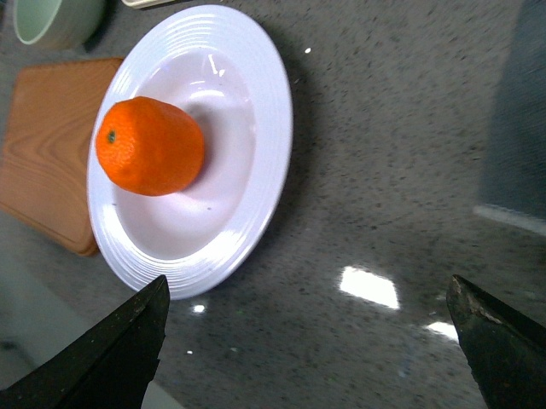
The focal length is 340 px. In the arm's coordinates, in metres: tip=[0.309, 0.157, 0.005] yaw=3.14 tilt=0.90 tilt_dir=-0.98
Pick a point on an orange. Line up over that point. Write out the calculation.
Orange: pixel (148, 144)
Spot straight below the gripper: (399, 280)
Error right in the picture ≈ -0.137 m
Error up in the picture ≈ 0.085 m
Picture right, in the arm's axes = (cos(yaw), sin(yaw)) = (cos(3.14), sin(3.14)) = (-1.000, 0.002)
Picture up, in the arm's axes = (-sin(yaw), cos(yaw)) = (-0.002, -1.000)
Move = error right * picture right + error up * picture up = -0.137 * (-1.000, 0.002) + 0.085 * (-0.002, -1.000) = (0.137, -0.085) m
Target = tip + move = (0.309, 0.157) + (0.137, -0.085) = (0.446, 0.072) m
Distance to move = sqrt(0.137^2 + (-0.085)^2) = 0.161 m
Already lined up (within 0.02 m)? 0.161 >= 0.02, so no
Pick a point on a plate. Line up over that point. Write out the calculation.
Plate: pixel (207, 61)
Spot straight below the gripper: (399, 280)
Error right in the picture ≈ -0.129 m
Error up in the picture ≈ 0.165 m
Picture right, in the arm's axes = (cos(yaw), sin(yaw)) = (cos(3.14), sin(3.14)) = (-1.000, 0.002)
Picture up, in the arm's axes = (-sin(yaw), cos(yaw)) = (-0.002, -1.000)
Move = error right * picture right + error up * picture up = -0.129 * (-1.000, 0.002) + 0.165 * (-0.002, -1.000) = (0.129, -0.165) m
Target = tip + move = (0.309, 0.157) + (0.129, -0.165) = (0.438, -0.008) m
Distance to move = sqrt(0.129^2 + (-0.165)^2) = 0.209 m
Already lined up (within 0.02 m)? 0.209 >= 0.02, so no
